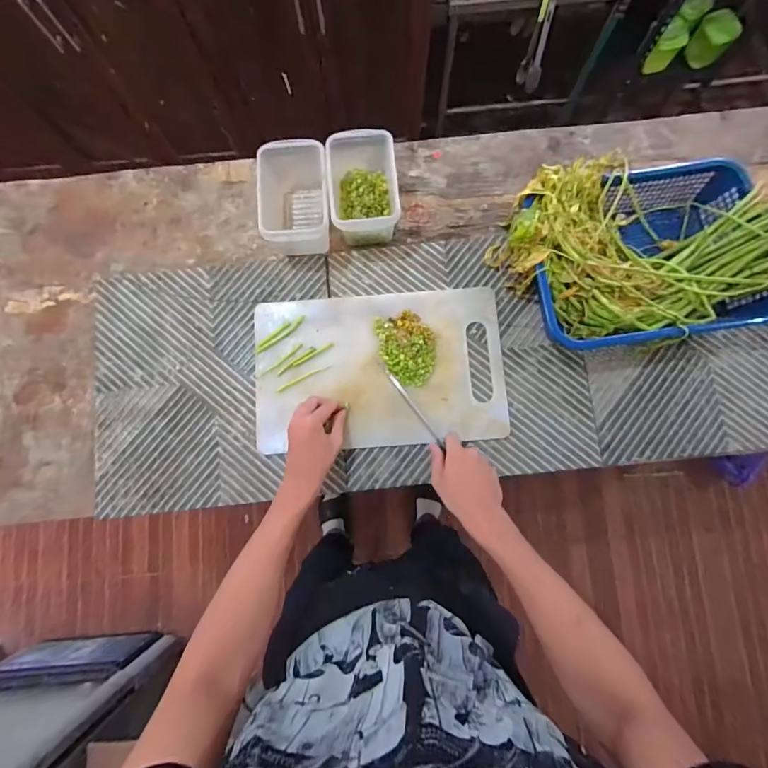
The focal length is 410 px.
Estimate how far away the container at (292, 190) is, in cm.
66.9
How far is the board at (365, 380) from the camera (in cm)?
65.9
